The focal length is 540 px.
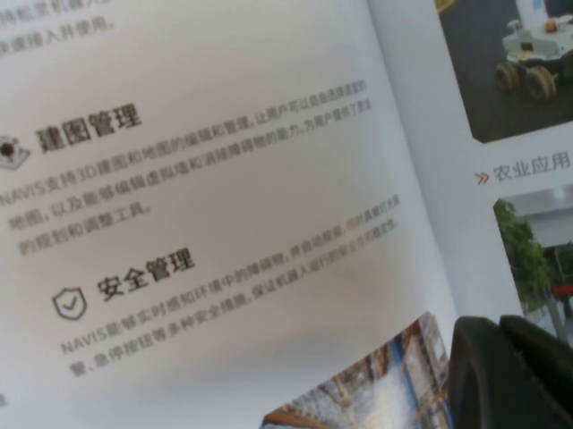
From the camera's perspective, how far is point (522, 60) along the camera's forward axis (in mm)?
133

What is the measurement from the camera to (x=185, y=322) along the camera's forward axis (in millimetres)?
114

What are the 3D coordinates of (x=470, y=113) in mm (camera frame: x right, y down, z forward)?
(48, -28, 140)

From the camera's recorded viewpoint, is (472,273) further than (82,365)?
Yes

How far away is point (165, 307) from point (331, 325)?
0.039m

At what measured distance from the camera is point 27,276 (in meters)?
0.105

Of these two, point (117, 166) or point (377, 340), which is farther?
point (377, 340)

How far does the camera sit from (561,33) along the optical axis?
12.8 centimetres

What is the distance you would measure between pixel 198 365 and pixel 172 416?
0.038 feet

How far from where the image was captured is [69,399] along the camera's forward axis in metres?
0.108

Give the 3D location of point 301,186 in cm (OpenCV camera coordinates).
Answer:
(0.4, -0.8, 12.5)

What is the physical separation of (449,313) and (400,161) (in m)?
0.045

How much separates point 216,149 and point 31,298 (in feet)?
0.154

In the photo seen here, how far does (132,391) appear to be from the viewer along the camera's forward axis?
0.366 feet

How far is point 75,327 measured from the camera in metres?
0.108

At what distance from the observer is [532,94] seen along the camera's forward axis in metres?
0.134

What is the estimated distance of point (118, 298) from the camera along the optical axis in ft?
0.361

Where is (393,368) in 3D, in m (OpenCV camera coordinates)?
(0.027, 0.036, 0.135)

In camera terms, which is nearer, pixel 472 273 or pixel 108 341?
pixel 108 341

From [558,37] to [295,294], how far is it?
0.286 feet

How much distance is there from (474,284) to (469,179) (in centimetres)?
2.9
